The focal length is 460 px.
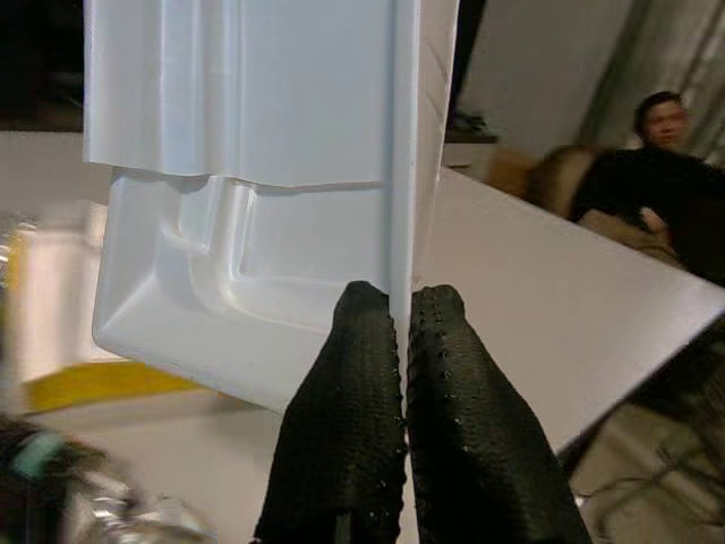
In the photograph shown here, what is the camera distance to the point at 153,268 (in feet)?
0.50

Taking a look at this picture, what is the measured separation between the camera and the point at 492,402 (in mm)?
63

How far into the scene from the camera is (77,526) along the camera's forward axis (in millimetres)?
169

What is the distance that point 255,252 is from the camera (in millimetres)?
157

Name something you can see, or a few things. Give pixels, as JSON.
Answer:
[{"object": "curtain", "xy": [663, 58]}]

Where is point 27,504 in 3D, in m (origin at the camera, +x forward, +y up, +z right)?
(0.168, -0.088, -0.124)

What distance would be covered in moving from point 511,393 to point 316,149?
0.338 ft

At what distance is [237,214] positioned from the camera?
15.8 cm

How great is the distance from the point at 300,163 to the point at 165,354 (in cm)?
7.1

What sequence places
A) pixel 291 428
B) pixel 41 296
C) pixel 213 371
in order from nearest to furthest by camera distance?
1. pixel 291 428
2. pixel 213 371
3. pixel 41 296

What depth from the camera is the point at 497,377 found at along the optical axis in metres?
0.07

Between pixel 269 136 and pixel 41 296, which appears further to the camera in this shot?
pixel 41 296

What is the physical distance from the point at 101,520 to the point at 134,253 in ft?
0.35

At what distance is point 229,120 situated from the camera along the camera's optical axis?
0.505 feet

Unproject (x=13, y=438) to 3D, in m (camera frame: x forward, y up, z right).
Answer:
(0.186, -0.070, -0.144)

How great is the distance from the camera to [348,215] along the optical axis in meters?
0.14

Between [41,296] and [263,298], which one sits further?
[41,296]

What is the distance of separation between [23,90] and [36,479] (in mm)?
1004
